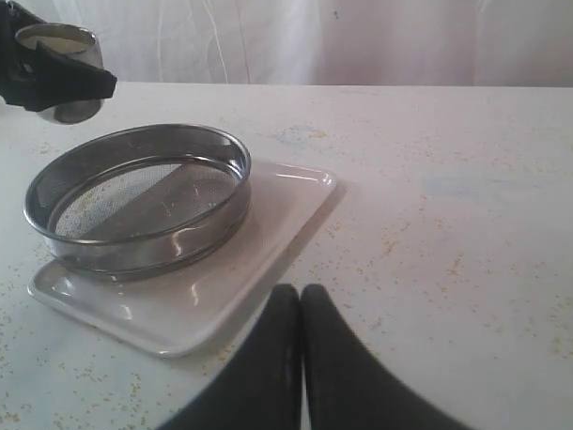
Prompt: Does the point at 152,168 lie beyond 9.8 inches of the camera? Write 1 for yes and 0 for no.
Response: 1

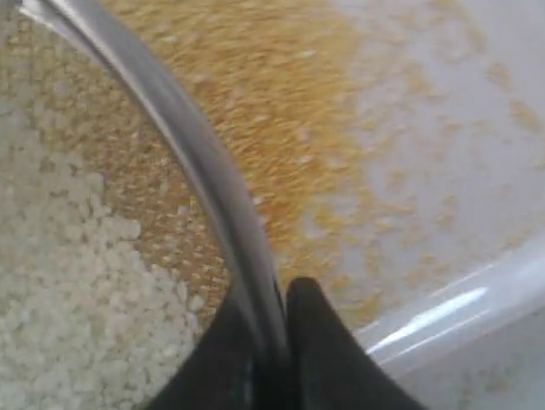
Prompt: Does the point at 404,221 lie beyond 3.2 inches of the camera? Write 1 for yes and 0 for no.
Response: 1

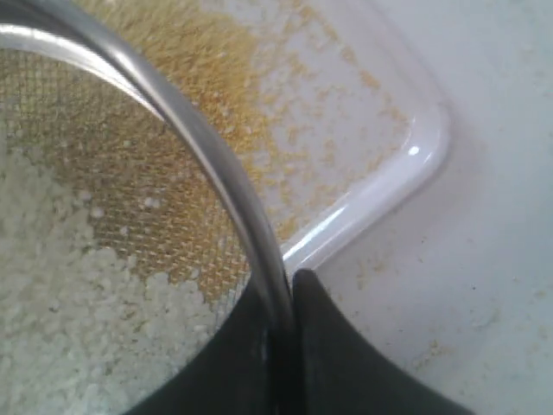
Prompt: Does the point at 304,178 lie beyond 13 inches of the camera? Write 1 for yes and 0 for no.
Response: 0

